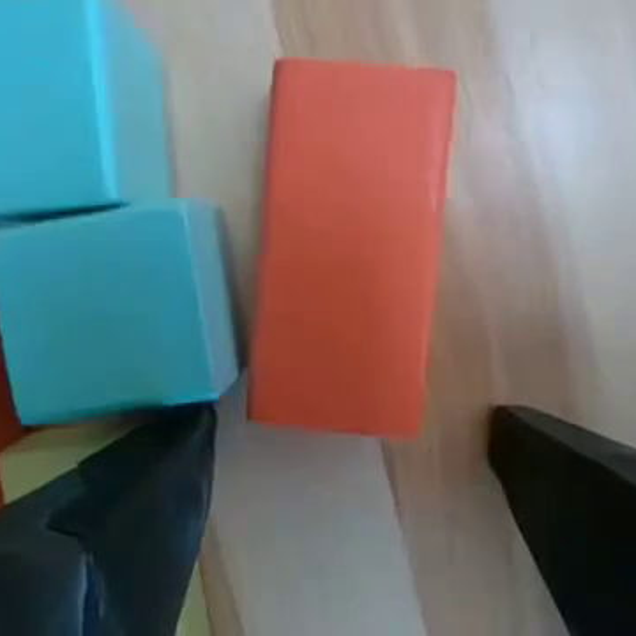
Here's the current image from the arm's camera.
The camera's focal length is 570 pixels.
<question>Where do I need to move, side to side and up and down, to be pointing at the orange-red bar? Use a full sentence.</question>
<answer>To aim the arm at the orange-red bar, jog it 0.5 centimetres to the left and 3.6 centimetres up.</answer>
